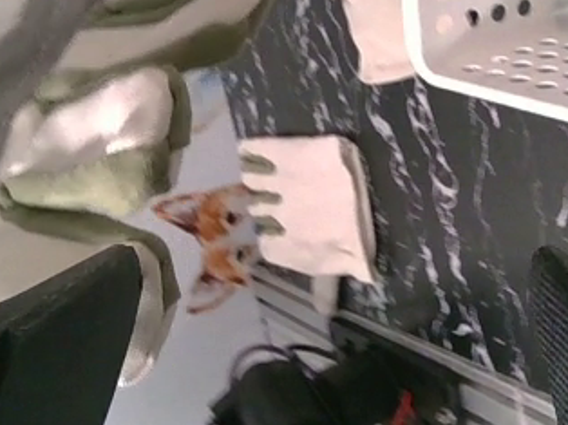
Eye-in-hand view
What's the distance to point 340,203 from the camera position?
Answer:
~60.6 cm
I want to know how far point 435,384 is from the camera.
Answer:
~55.2 cm
So how far is point 436,53 from point 382,207?
Answer:
~25.5 cm
Find the distance between point 436,53 and the camera.
Answer:
~31.4 cm
How long would a straight line from point 87,266 to point 239,382 be?
Answer:
~46.2 cm
